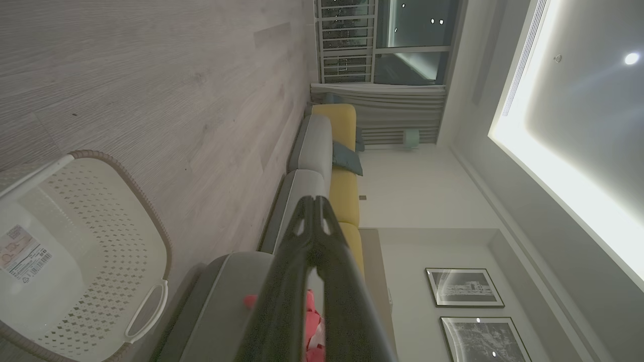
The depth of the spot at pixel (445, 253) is 2.73 metres.
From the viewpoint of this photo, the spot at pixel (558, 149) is 2.58 metres away.
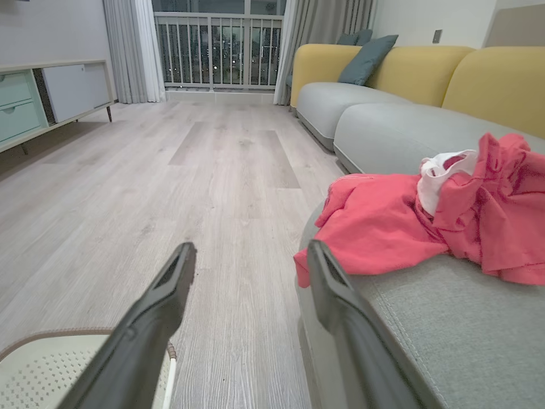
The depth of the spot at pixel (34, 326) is 0.63 metres.
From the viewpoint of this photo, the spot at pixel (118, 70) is 3.23 metres away.
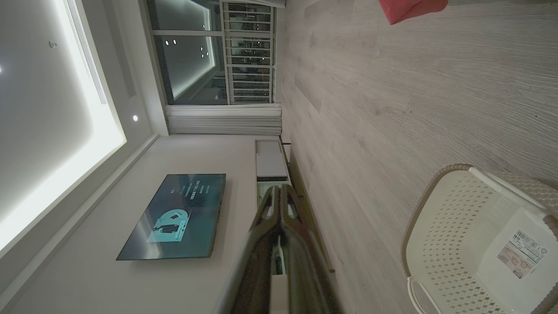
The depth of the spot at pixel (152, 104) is 3.92 metres.
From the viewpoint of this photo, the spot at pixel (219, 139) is 3.94 metres away.
